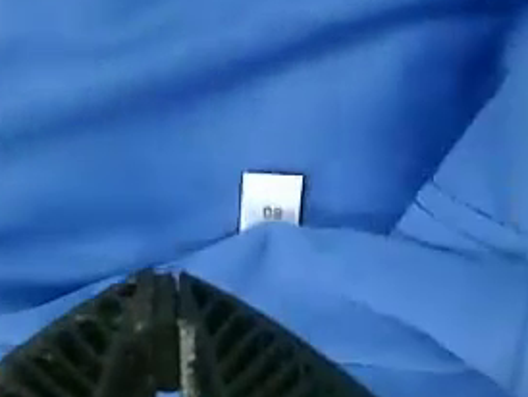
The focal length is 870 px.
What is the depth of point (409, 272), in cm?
21.5
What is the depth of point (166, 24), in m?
0.207
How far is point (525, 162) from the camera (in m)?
0.209
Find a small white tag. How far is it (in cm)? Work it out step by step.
Position in the image: (272, 201)
Edges: (239, 201), (301, 201)
Apparent size = 301 - 239 = 62 px
Physical size ≈ 1.6 cm
Depth = focal length × physical size / apparent size = 870 × 1.6 / 62 = 22.5 cm
